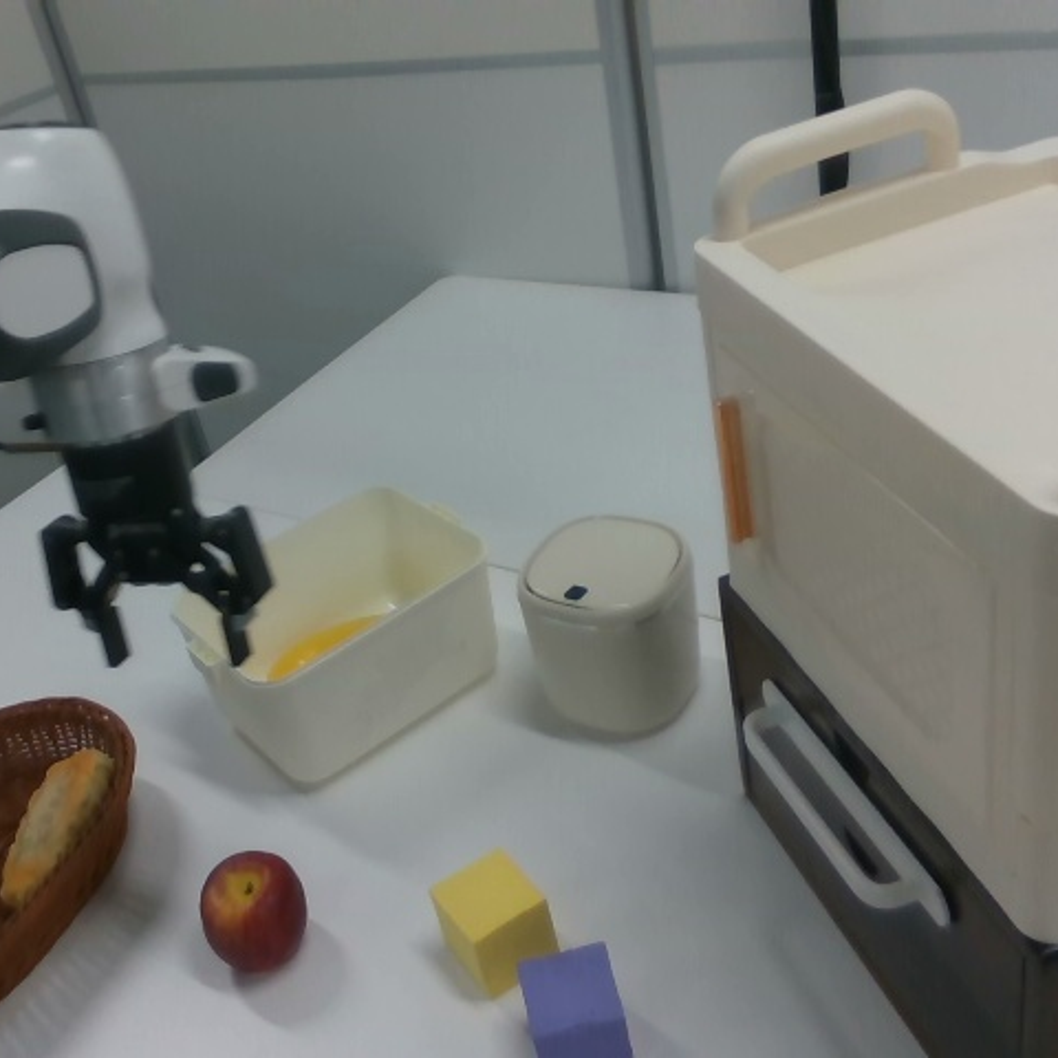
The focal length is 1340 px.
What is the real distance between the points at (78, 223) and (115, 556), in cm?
21.4
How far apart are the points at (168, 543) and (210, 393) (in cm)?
9.9
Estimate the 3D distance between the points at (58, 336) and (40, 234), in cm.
5.4
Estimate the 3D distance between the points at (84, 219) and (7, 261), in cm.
7.4
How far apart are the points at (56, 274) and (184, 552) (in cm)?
20.2
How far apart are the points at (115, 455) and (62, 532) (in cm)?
9.8
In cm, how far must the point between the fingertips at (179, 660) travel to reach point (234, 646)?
5.3
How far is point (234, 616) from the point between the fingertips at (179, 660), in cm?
6.5
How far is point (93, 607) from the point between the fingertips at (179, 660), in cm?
6.6
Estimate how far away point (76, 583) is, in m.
0.90
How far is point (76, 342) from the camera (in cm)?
76.2
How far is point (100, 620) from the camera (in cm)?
88.6
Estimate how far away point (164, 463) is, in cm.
81.4
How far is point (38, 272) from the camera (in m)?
0.70
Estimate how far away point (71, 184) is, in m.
0.74
